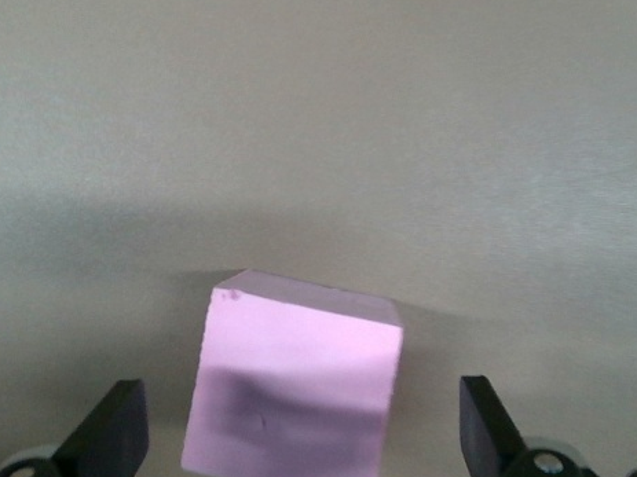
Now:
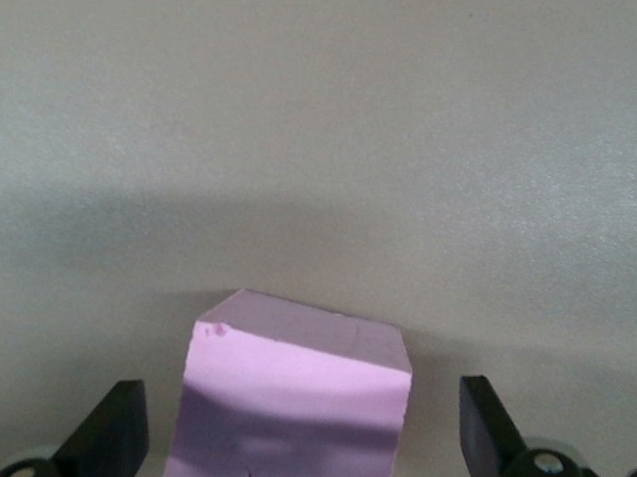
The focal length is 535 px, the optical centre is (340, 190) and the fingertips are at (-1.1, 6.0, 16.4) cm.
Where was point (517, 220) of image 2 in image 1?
[501, 207]
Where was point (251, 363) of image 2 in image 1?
[262, 323]
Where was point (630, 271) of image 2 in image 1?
[602, 255]
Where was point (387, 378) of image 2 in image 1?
[380, 332]
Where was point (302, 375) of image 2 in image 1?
[306, 333]
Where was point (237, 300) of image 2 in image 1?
[246, 275]
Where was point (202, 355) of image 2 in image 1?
[220, 316]
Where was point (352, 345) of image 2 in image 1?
[350, 308]
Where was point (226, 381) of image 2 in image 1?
[241, 340]
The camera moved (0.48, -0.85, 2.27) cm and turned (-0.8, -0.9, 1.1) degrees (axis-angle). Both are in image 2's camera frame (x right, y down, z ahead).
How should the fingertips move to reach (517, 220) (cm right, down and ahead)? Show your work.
In image 1: (501, 207)
Lens distortion: small
Without the rotation = (501, 207) rotated by (0.8, 0.9, -1.1) degrees = (510, 196)
Disparity in y = 196 - 220 = -24 px
Pixels from centre = 196 - 190 = 6 px
Depth = (focal length * move down - pixels from centre * move ahead) / disparity = (535 * (-0.85) - 6 * 2.27) / (-24) = (-454.75 - 13.62) / (-24) = -468.37 / (-24) = 19.5 cm
Right of the camera = (x - centre x) * depth / focal length = (517 - 340) * 19.5 / 535 = 6.5 cm
Down from the camera = (y - centre y) * depth / focal length = (220 - 190) * 19.5 / 535 = 1.1 cm
Offset = (right, down, depth) - fingertips = (6.5, 1.1, 19.5) - (-1.1, 6.0, 16.4) = (7.6, -4.9, 3.1) cm
Would closing now pinch that exact spot? no
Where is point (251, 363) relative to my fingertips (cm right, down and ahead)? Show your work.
In image 1: (262, 323)
Lens distortion: small
Without the rotation = (262, 323) rotated by (0.8, 0.9, -1.1) degrees = (273, 316)
Disparity in y = 316 - 363 = -47 px
Pixels from centre = 316 - 190 = 126 px
Depth = (focal length * move down - pixels from centre * move ahead) / disparity = (535 * (-0.85) - 126 * 2.27) / (-47) = (-454.75 - 286.02) / (-47) = -740.77 / (-47) = 15.8 cm
Right of the camera = (x - centre x) * depth / focal length = (251 - 340) * 15.8 / 535 = -2.6 cm
Down from the camera = (y - centre y) * depth / focal length = (363 - 190) * 15.8 / 535 = 5.1 cm
Offset = (right, down, depth) - fingertips = (-2.6, 5.1, 15.8) - (-1.1, 6.0, 16.4) = (-1.5, -0.9, -0.6) cm
Would closing now pinch that exact spot? yes
